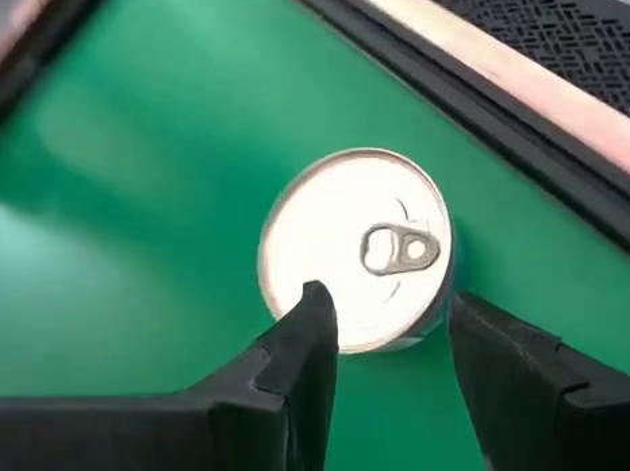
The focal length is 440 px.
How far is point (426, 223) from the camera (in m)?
0.176
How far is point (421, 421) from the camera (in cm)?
19.5
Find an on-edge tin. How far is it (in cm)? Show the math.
Position in the image: (356, 232)
Opposite edges: (356, 149), (356, 351)
Size in the image = 351 - 149 = 202 px
Real size ≈ 8.8 cm
Distance = focal length × real size / size in the image = 440 × 8.8 / 202 = 19.2 cm
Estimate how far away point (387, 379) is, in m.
0.208
